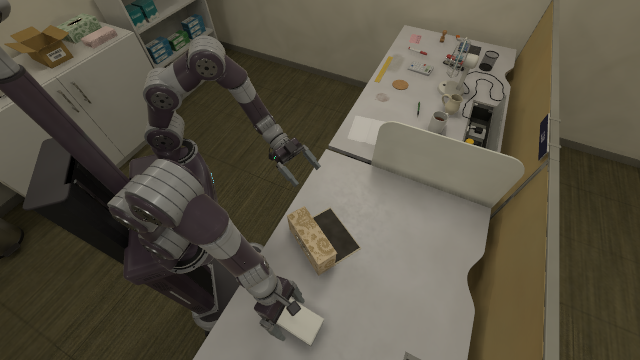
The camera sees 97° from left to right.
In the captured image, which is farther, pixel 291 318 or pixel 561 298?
pixel 561 298

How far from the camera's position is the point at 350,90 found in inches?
115.59

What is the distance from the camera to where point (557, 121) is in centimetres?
108.6

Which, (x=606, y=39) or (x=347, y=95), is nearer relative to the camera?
(x=606, y=39)

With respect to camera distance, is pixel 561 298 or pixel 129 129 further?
pixel 129 129

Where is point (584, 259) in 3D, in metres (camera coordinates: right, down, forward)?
(1.757, 0.528, 1.893)

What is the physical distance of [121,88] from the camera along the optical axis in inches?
82.31

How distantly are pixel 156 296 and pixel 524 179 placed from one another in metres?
2.060

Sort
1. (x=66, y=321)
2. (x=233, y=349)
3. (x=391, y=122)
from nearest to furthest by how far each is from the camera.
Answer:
1. (x=233, y=349)
2. (x=391, y=122)
3. (x=66, y=321)

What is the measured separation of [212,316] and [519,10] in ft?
8.877

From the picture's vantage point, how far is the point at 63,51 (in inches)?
70.23

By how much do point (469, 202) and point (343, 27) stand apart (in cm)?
202.2

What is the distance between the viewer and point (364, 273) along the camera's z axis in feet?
3.600

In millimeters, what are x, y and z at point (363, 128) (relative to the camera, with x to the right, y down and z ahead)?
(237, -281, 1555)

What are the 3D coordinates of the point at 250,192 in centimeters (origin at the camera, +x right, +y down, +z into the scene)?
(-53.9, 9.7, 221.0)

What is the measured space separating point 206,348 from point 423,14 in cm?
253.2

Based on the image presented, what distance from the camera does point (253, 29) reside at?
3039mm

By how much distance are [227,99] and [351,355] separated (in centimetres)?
258.2

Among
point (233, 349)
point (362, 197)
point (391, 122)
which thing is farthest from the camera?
point (362, 197)

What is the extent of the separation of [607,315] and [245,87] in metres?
2.370

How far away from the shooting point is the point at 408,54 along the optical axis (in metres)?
1.975

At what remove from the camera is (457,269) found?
110.5 cm

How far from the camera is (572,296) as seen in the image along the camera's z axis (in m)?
1.758
